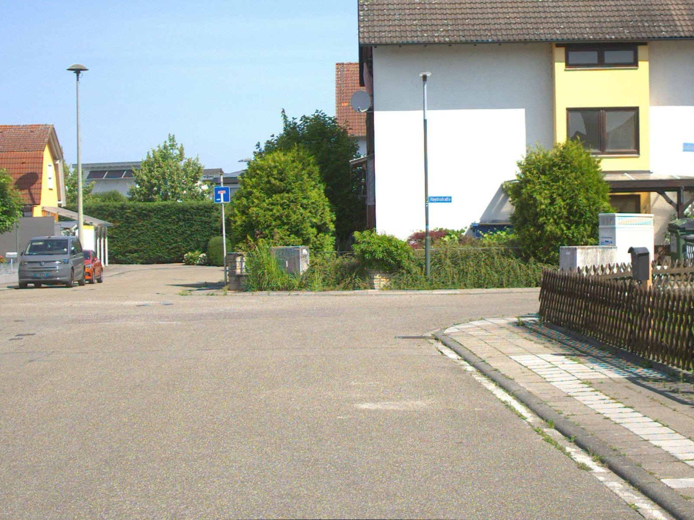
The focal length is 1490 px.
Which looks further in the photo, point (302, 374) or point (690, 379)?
point (302, 374)

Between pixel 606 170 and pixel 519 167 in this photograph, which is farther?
pixel 519 167

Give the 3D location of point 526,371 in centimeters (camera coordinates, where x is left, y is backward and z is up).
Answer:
(-185, -1532, -114)

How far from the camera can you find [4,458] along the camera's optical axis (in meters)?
9.64

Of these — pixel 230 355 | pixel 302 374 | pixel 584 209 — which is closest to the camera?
pixel 302 374

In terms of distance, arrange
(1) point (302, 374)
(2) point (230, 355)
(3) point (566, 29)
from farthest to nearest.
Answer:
(3) point (566, 29), (2) point (230, 355), (1) point (302, 374)

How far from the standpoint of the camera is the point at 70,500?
26.3 feet

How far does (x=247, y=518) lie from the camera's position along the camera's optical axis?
24.9 feet

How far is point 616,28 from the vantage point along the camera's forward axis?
138ft

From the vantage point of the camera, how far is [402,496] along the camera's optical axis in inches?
327

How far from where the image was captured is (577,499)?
8317 millimetres

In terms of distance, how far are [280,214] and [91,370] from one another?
27389mm

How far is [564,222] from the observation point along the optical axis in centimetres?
3535

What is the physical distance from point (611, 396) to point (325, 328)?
9.38 meters

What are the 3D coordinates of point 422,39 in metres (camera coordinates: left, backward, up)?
(-2.11, -41.68, 6.16)

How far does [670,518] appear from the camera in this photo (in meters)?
7.84

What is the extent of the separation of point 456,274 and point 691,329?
2130 centimetres

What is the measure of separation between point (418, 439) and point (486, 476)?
5.27 feet

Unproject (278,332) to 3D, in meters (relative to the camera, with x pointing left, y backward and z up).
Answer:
(0.98, -21.08, -1.02)

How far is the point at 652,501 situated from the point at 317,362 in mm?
8365

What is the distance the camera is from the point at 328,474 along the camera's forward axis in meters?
8.92

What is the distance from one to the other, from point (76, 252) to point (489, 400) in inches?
1644

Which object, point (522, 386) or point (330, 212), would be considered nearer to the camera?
point (522, 386)
